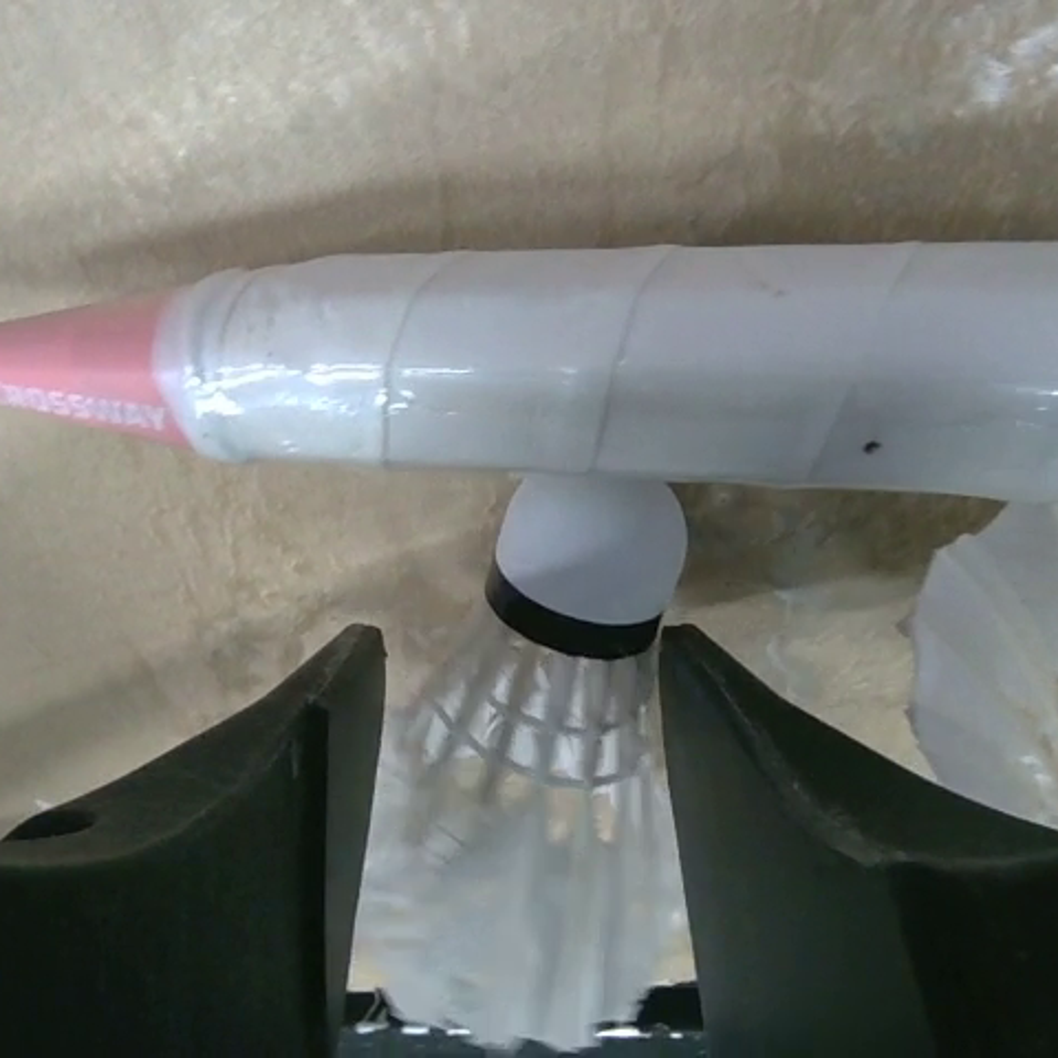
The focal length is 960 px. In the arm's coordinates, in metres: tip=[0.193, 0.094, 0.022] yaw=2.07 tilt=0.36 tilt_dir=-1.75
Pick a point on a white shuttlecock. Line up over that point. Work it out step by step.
White shuttlecock: at (523, 871)
Where the gripper would land: (521, 642)
Error right in the image ≈ 0.007 m
Error up in the image ≈ -0.023 m
Image right, in the arm's axes = (cos(yaw), sin(yaw)) = (cos(2.07), sin(2.07)) = (-0.479, 0.878)
Image up, in the arm's axes = (-sin(yaw), cos(yaw)) = (-0.878, -0.479)
Move = error right × image right + error up × image up = 0.007 × (-0.479, 0.878) + (-0.023) × (-0.878, -0.479) = (0.017, 0.017) m
New position = tip + move = (0.193, 0.094) + (0.017, 0.017) = (0.210, 0.111) m
Length of the move = √(0.017² + 0.017²) = 0.024 m
Lined up to begin with (within 0.02 m)? 0.024 ≥ 0.02, so no
